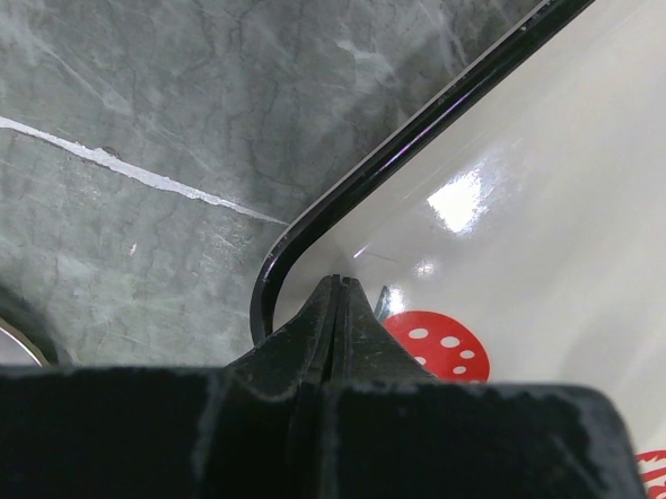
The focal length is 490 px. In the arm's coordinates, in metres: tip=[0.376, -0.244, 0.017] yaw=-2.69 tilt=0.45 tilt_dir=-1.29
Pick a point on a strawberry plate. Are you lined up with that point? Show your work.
Strawberry plate: pixel (534, 219)
Spot straight below the gripper: (341, 278)
Gap right in the image ~ 0.058 m
Gap up in the image ~ 0.019 m
Image right, in the arm's axes = (cos(yaw), sin(yaw)) = (cos(-2.69), sin(-2.69)) = (-0.900, -0.436)
Image up, in the arm's axes = (-sin(yaw), cos(yaw)) = (0.436, -0.900)
Move = gap right * image right + gap up * image up = 0.058 * (-0.900, -0.436) + 0.019 * (0.436, -0.900) = (-0.044, -0.042) m
Target = tip + move = (0.376, -0.244) + (-0.044, -0.042) = (0.332, -0.286) m
Length of the move = sqrt((-0.044)**2 + (-0.042)**2) = 0.061 m
Lined up (within 0.02 m)? 0.061 >= 0.02, so no
